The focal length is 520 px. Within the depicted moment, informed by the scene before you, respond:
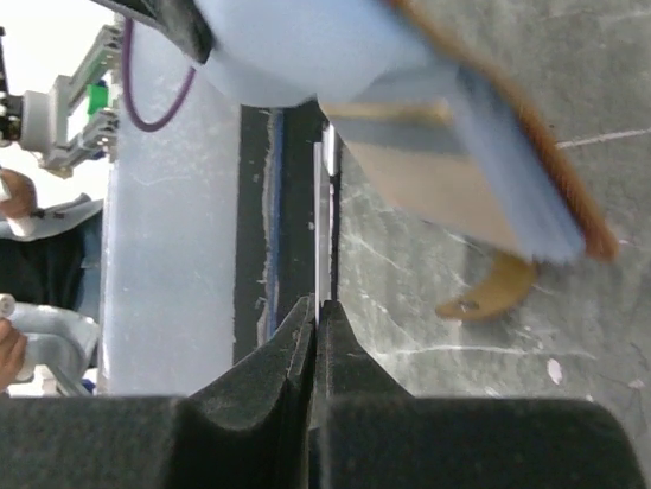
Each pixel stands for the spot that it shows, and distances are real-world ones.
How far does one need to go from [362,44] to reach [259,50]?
0.029 m

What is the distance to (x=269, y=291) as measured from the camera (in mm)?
353

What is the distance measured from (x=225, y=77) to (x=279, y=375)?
96mm

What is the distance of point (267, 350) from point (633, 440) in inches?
5.35

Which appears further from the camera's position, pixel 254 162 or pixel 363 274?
pixel 254 162

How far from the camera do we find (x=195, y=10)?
14.0 cm

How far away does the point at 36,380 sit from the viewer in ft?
3.181

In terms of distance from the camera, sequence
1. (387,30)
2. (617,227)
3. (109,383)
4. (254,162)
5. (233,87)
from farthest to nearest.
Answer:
1. (109,383)
2. (254,162)
3. (617,227)
4. (233,87)
5. (387,30)

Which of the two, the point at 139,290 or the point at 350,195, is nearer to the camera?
the point at 350,195

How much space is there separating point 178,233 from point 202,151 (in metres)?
0.088

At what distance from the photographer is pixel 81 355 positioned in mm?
1025

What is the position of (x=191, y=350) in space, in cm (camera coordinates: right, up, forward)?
(-12.0, -9.5, 46.2)

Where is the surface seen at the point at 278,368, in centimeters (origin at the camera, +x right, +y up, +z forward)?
(-0.9, -2.2, 9.3)

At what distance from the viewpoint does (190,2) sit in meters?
0.140

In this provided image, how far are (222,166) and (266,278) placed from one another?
0.404 ft

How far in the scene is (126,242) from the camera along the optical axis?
0.658 meters

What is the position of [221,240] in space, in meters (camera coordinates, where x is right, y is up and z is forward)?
(-0.085, 0.003, 0.421)

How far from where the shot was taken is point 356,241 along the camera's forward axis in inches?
11.29

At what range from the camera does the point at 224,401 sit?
0.076 m

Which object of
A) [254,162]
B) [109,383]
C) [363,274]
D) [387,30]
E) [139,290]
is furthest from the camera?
[109,383]

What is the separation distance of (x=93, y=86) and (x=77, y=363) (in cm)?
53.5

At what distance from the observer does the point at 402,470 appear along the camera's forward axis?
3.0 centimetres

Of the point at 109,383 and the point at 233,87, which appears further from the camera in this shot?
the point at 109,383
